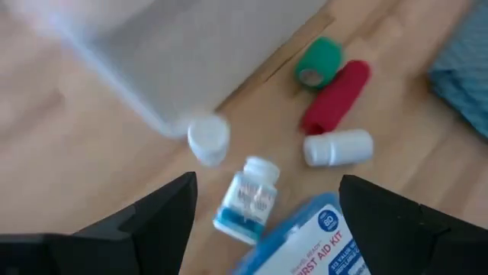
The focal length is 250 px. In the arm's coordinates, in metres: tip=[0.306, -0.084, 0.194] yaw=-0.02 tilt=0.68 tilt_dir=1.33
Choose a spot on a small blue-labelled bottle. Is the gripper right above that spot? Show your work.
Small blue-labelled bottle: at (248, 200)
Where the gripper would land: (230, 203)
Offset right in the image ≈ 0.017 m
Offset up in the image ≈ 0.003 m
Image right, in the arm's axes = (cos(yaw), sin(yaw)) = (cos(-0.02), sin(-0.02)) = (1.000, -0.020)
Image up, in the arm's axes = (-sin(yaw), cos(yaw)) = (0.020, 1.000)
Move = offset right × image right + offset up × image up = 0.017 × (1.000, -0.020) + 0.003 × (0.020, 1.000) = (0.017, 0.003) m
Target = tip + move = (0.306, -0.084) + (0.017, 0.003) = (0.323, -0.081) m
Distance to move = √(0.017² + 0.003²) = 0.017 m
Lined up (within 0.02 m)? 0.017 < 0.02, so yes
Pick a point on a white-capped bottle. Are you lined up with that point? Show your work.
White-capped bottle: at (207, 139)
Where the gripper would land: (230, 203)
Offset right in the image ≈ -0.026 m
Offset up in the image ≈ 0.057 m
Image right, in the arm's axes = (cos(yaw), sin(yaw)) = (cos(-0.02), sin(-0.02)) = (1.000, -0.020)
Image up, in the arm's axes = (-sin(yaw), cos(yaw)) = (0.020, 1.000)
Move = offset right × image right + offset up × image up = -0.026 × (1.000, -0.020) + 0.057 × (0.020, 1.000) = (-0.025, 0.058) m
Target = tip + move = (0.306, -0.084) + (-0.025, 0.058) = (0.281, -0.026) m
Distance to move = √((-0.025)² + 0.058²) = 0.063 m
Lined up (within 0.02 m)? 0.063 ≥ 0.02, so no
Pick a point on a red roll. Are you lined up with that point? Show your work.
Red roll: at (335, 95)
Where the gripper would land: (230, 203)
Offset right in the image ≈ 0.127 m
Offset up in the image ≈ 0.131 m
Image right, in the arm's axes = (cos(yaw), sin(yaw)) = (cos(-0.02), sin(-0.02)) = (1.000, -0.020)
Image up, in the arm's axes = (-sin(yaw), cos(yaw)) = (0.020, 1.000)
Move = offset right × image right + offset up × image up = 0.127 × (1.000, -0.020) + 0.131 × (0.020, 1.000) = (0.130, 0.128) m
Target = tip + move = (0.306, -0.084) + (0.130, 0.128) = (0.436, 0.044) m
Distance to move = √(0.130² + 0.128²) = 0.182 m
Lined up (within 0.02 m)? 0.182 ≥ 0.02, so no
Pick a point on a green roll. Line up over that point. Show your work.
Green roll: at (319, 63)
Where the gripper would land: (230, 203)
Offset right in the image ≈ 0.105 m
Offset up in the image ≈ 0.167 m
Image right, in the arm's axes = (cos(yaw), sin(yaw)) = (cos(-0.02), sin(-0.02)) = (1.000, -0.020)
Image up, in the arm's axes = (-sin(yaw), cos(yaw)) = (0.020, 1.000)
Move = offset right × image right + offset up × image up = 0.105 × (1.000, -0.020) + 0.167 × (0.020, 1.000) = (0.108, 0.165) m
Target = tip + move = (0.306, -0.084) + (0.108, 0.165) = (0.414, 0.081) m
Distance to move = √(0.108² + 0.165²) = 0.197 m
Lined up before the move (within 0.02 m)? 0.197 ≥ 0.02, so no
